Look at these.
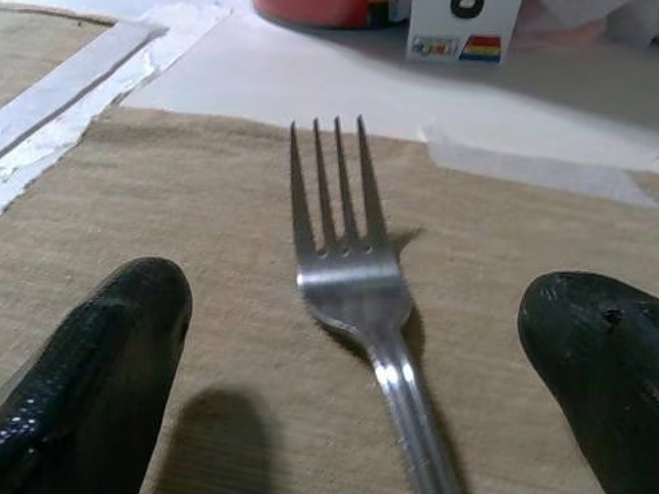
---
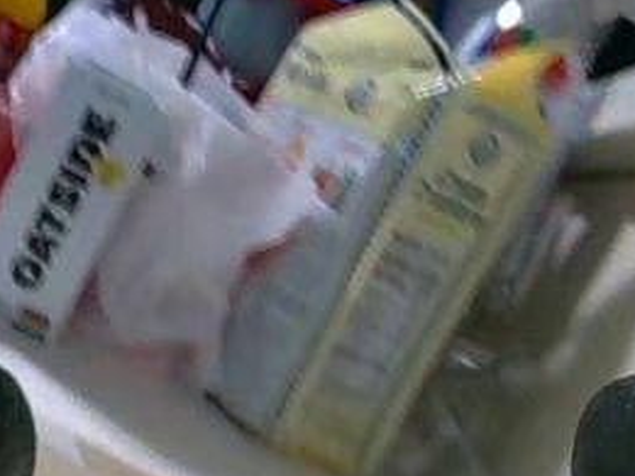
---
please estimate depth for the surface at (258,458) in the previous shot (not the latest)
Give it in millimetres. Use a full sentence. Seen from the camera, the surface at (258,458) in the previous shot (not the latest) lies at a depth of 97 millimeters.
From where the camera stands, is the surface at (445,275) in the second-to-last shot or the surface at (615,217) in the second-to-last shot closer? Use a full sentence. Of the surface at (615,217) in the second-to-last shot and the surface at (445,275) in the second-to-last shot, the one nearer the lens is the surface at (445,275) in the second-to-last shot.
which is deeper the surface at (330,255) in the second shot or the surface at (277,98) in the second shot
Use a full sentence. As for the surface at (330,255) in the second shot and the surface at (277,98) in the second shot, the farther away is the surface at (277,98) in the second shot.
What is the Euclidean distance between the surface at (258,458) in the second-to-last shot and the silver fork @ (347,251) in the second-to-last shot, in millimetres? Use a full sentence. Going straight from the surface at (258,458) in the second-to-last shot to the silver fork @ (347,251) in the second-to-last shot covers 61 millimeters.
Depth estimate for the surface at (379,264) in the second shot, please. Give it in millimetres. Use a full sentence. Seen from the camera, the surface at (379,264) in the second shot lies at a depth of 449 millimeters.
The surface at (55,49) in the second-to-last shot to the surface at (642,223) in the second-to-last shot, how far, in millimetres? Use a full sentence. The vector from the surface at (55,49) in the second-to-last shot to the surface at (642,223) in the second-to-last shot has a length of 251 millimeters.
